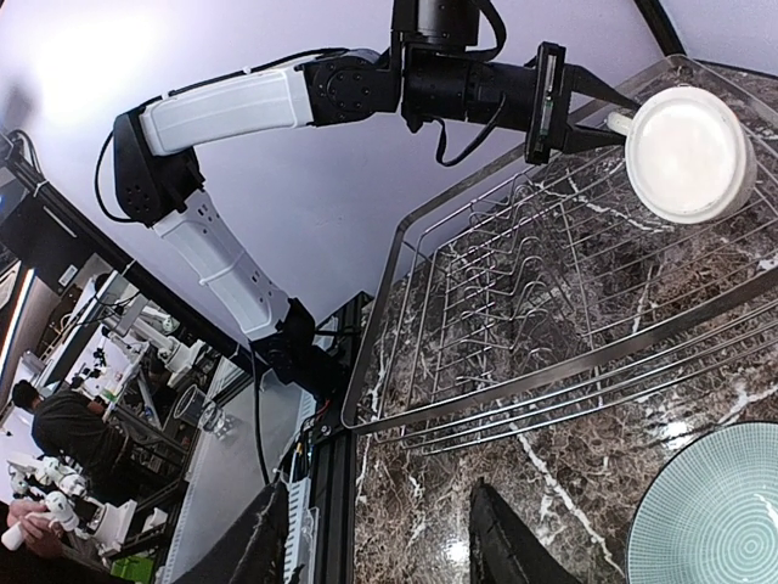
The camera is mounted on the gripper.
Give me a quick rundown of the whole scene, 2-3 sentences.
A black and white robot arm is holding a white mug by its handle above a metal wire dish rack on a dark marbled countertop. A pale teal ribbed dish sits at the lower right, and dark gripper fingers show at the bottom edge. On the left, beyond the work area, there's a cluttered lab with a person in dark clothes and more robot arms.

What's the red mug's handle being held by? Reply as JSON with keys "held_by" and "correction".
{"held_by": "robot arm gripper", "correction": "the mug is white, not red"}

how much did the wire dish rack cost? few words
Can't tell from the photo.

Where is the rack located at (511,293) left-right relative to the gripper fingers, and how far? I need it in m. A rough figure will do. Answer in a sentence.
Compared with the fingertips, the rack located at (511,293) sits off to the side by 0.15 m to the right.

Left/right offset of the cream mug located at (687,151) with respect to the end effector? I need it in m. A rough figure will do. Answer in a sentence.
To be in line with the cream mug located at (687,151), the fingertips should slide 0.22 m to the right.

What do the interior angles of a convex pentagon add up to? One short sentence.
They add up to 540 degrees.

